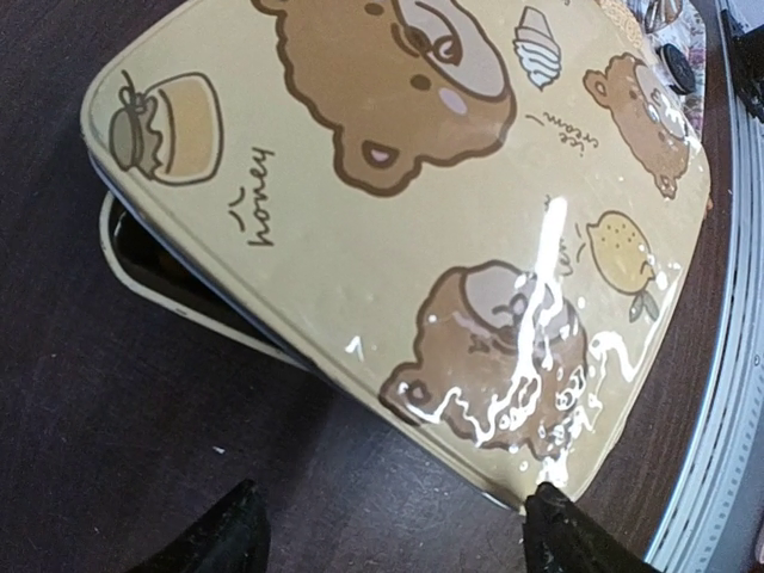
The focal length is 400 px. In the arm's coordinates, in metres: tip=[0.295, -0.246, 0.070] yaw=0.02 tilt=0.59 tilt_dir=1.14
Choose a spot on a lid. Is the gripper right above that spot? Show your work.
Lid: pixel (449, 193)
Going straight down, the gripper lands at: (351, 445)
Gap right in the picture: about 0.014 m
Gap up in the picture: about 0.081 m
Picture right, in the arm's axes = (cos(yaw), sin(yaw)) = (cos(0.02), sin(0.02)) = (1.000, 0.020)
Picture up, in the arm's axes = (-sin(yaw), cos(yaw)) = (-0.020, 1.000)
Move = gap right * picture right + gap up * picture up = 0.014 * (1.000, 0.020) + 0.081 * (-0.020, 1.000) = (0.012, 0.081) m
Target = tip + move = (0.295, -0.246) + (0.012, 0.081) = (0.307, -0.165) m
Length of the move = sqrt(0.012^2 + 0.081^2) = 0.082 m
Lined up (within 0.02 m)? 0.082 >= 0.02, so no
